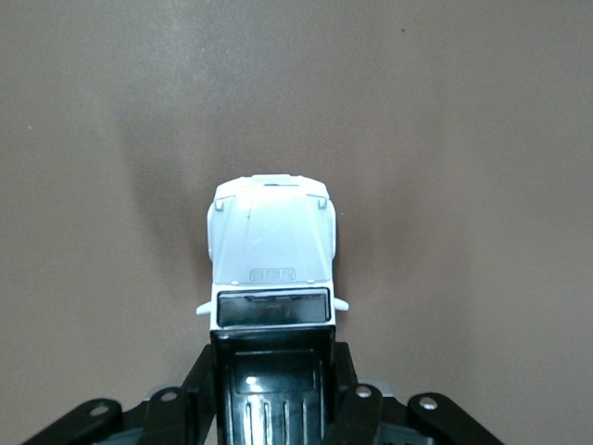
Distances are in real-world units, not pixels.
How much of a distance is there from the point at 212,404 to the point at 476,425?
0.095m

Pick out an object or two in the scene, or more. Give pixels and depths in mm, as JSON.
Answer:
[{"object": "jeep", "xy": [271, 250], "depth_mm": 133}]

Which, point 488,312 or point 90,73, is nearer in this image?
point 90,73

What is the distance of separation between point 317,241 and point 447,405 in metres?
0.067

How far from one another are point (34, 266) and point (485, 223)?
0.211m

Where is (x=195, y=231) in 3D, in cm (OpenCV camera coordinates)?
(-4.7, 0.2, 16.4)

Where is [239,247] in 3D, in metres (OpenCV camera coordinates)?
(-0.022, 0.008, 0.133)

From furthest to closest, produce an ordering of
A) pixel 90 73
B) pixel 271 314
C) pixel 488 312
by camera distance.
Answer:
pixel 488 312
pixel 90 73
pixel 271 314

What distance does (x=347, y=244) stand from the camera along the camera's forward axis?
17.0 cm

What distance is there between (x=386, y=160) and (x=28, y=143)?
0.157 metres

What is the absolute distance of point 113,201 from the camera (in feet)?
0.522

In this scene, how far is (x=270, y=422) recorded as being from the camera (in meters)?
0.128

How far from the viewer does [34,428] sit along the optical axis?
173 millimetres

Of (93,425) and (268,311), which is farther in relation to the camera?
(268,311)

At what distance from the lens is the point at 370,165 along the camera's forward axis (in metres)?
0.165

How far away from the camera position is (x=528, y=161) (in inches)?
6.72

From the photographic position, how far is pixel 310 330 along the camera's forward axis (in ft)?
0.424

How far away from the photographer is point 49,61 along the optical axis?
149 mm
